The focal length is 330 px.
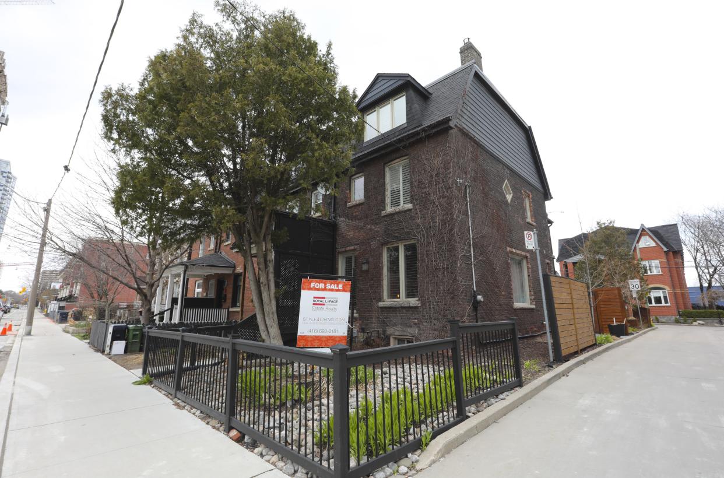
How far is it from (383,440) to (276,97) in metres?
6.74

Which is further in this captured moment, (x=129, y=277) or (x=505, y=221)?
(x=129, y=277)

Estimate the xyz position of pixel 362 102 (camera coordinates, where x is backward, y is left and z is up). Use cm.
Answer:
(-1216, -3, 508)

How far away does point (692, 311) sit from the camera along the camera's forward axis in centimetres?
2808

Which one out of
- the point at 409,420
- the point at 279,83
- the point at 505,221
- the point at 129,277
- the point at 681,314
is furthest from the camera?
the point at 681,314

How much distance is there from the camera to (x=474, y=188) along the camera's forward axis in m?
9.73

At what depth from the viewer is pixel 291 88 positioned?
7500mm

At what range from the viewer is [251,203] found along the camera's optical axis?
8.10 metres

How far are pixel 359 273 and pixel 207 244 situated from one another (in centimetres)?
1196

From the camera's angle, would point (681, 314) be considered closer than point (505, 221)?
No

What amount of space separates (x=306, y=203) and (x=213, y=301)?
362 inches

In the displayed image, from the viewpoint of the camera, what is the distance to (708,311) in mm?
27438

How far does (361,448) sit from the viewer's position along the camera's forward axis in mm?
2953

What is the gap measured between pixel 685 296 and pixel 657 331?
67.4 feet

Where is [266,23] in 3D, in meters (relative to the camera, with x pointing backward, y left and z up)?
(-7.98, 2.33, 5.28)

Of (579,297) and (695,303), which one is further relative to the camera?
(695,303)

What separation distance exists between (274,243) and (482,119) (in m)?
8.18

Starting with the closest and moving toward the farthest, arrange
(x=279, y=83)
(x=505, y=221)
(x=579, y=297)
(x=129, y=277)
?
(x=279, y=83), (x=579, y=297), (x=505, y=221), (x=129, y=277)

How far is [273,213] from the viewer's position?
870cm

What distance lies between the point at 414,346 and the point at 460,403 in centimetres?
121

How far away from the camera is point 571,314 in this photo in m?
8.20

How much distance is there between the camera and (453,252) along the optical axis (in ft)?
28.3

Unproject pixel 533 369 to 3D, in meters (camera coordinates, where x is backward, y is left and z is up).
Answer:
(-6.65, -3.49, -2.66)
